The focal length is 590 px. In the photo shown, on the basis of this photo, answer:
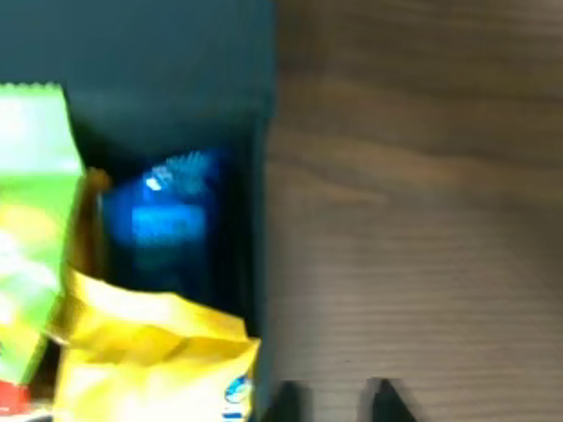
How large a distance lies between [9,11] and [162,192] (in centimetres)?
6.3

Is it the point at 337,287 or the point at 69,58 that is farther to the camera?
the point at 337,287

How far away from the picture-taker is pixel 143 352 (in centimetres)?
15.5

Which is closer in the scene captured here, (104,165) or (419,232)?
(104,165)

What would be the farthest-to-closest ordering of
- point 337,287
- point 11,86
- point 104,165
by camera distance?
point 337,287
point 104,165
point 11,86

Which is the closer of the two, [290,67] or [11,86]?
[11,86]

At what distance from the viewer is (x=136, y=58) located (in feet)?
0.499

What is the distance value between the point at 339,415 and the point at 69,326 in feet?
0.379

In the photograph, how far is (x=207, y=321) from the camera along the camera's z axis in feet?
0.505

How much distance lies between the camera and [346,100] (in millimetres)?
240

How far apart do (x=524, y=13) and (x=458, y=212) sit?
9.5 centimetres

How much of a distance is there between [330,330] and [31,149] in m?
0.129

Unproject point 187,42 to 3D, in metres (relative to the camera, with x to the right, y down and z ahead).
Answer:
(-0.024, -0.044, 0.154)

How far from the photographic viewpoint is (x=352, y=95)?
0.790ft

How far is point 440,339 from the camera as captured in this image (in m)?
0.236

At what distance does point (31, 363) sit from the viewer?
5.87 inches

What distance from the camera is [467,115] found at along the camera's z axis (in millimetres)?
245

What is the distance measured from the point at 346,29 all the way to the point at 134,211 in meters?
0.120

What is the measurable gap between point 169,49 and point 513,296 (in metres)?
0.172

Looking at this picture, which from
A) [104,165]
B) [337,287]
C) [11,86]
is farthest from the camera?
[337,287]

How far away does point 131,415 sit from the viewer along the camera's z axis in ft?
0.496

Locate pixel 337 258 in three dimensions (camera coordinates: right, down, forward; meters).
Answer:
(0.023, 0.019, 0.234)

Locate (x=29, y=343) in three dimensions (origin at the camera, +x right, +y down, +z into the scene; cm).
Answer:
(-6.1, 3.3, 15.0)
